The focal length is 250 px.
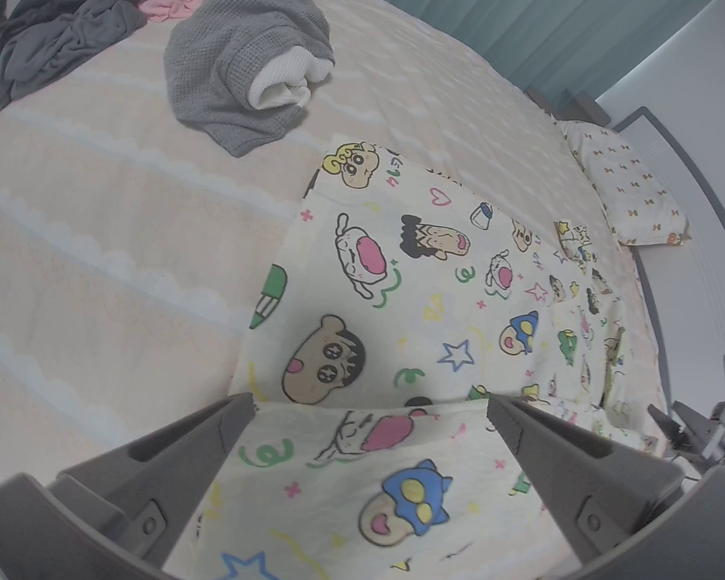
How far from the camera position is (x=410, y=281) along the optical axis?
6.88 inches

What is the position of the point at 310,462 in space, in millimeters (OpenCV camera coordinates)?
(-25, 82, 106)

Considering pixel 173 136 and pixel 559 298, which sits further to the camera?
pixel 559 298

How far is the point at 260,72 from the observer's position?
130 millimetres

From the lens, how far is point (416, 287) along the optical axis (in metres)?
0.175

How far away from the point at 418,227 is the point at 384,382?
120 millimetres

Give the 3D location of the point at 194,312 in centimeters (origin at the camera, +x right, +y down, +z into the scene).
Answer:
(-9.0, 1.3, 12.0)

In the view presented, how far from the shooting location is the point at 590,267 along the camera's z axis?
0.343 m

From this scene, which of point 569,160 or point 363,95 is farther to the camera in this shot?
point 569,160

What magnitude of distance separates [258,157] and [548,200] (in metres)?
0.459

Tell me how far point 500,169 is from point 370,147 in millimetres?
239

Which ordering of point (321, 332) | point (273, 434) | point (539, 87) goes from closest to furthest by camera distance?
point (273, 434), point (321, 332), point (539, 87)

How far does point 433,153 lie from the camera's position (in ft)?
0.822

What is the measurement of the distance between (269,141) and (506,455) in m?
0.292

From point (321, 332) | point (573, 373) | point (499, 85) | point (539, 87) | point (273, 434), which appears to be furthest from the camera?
point (539, 87)

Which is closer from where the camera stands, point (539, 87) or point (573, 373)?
point (573, 373)

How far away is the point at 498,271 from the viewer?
218mm

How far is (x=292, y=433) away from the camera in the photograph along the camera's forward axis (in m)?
0.105

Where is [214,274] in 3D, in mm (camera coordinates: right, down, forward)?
(-83, -8, 130)

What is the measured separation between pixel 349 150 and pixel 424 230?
0.091 m

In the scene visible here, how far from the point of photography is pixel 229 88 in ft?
0.441

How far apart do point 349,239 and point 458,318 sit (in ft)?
0.327

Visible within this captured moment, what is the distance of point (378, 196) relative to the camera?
7.45 inches
